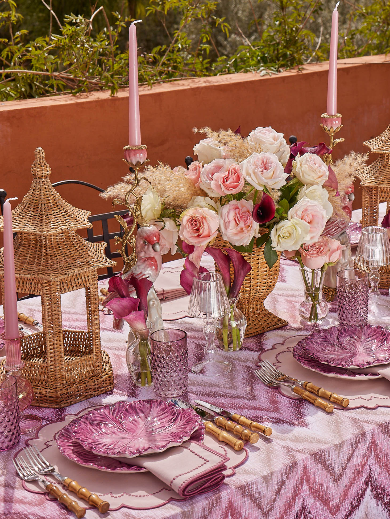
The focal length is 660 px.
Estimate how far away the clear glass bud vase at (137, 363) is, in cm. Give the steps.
Edge pixels: (137, 335), (139, 385)
True span ≈ 9.8 cm
Apparent span = sqrt((139 - 137)^2 + (385 - 335)^2) = 50 px
Distance from the camera = focal length * true span / apparent span = 660 * 9.8 / 50 = 129.4 cm
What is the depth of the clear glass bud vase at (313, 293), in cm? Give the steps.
Edge pixels: (313, 269), (313, 322)
True span ≈ 12.4 cm
Apparent span = 322 - 269 = 53 px
Distance from the camera = focal length * true span / apparent span = 660 * 12.4 / 53 = 154.4 cm
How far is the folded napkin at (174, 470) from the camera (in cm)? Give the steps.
Edge pixels: (116, 459), (228, 459)
True span ≈ 16.6 cm
Apparent span = 228 - 116 = 112 px
Distance from the camera = focal length * true span / apparent span = 660 * 16.6 / 112 = 97.8 cm
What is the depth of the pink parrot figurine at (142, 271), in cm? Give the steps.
Edge pixels: (148, 225), (150, 331)
True span ≈ 20.4 cm
Apparent span = sqrt((150 - 148)^2 + (331 - 225)^2) = 106 px
Distance from the camera = focal length * true span / apparent span = 660 * 20.4 / 106 = 127.0 cm
